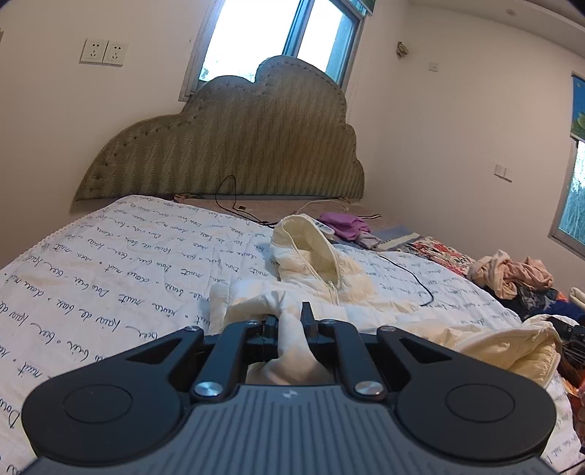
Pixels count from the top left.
(1) How far from the camera would you say the green headboard located at (237, 146) is?
[A] 118.8 cm
[B] 196.8 cm
Solution: [A] 118.8 cm
(2) Depth of the purple garment located at (344, 225) from the viewer?
[A] 252.4 cm
[B] 174.5 cm
[C] 364.9 cm
[D] 120.7 cm
Solution: [D] 120.7 cm
(3) Estimate depth: the white quilt located at (110, 263).
[A] 20.2 cm
[B] 9.3 cm
[C] 43.9 cm
Solution: [C] 43.9 cm
(4) From where this photo was taken, how far away is the cream quilted hooded jacket located at (321, 270)?
[A] 218.2 cm
[B] 117.1 cm
[C] 33.7 cm
[D] 62.8 cm
Solution: [D] 62.8 cm
(5) The spot at pixel (128, 72) or the spot at pixel (91, 348), farther from camera?
[A] the spot at pixel (128, 72)
[B] the spot at pixel (91, 348)
Solution: [A] the spot at pixel (128, 72)
(6) Of the two, the spot at pixel (195, 116) and the spot at pixel (286, 71), which one is farther back?
[A] the spot at pixel (195, 116)
[B] the spot at pixel (286, 71)
Solution: [B] the spot at pixel (286, 71)
(7) Measure how much further back the spot at pixel (481, 197) is relative to the spot at pixel (192, 148).
[A] 44.1 cm
[B] 75.2 cm
Solution: [B] 75.2 cm
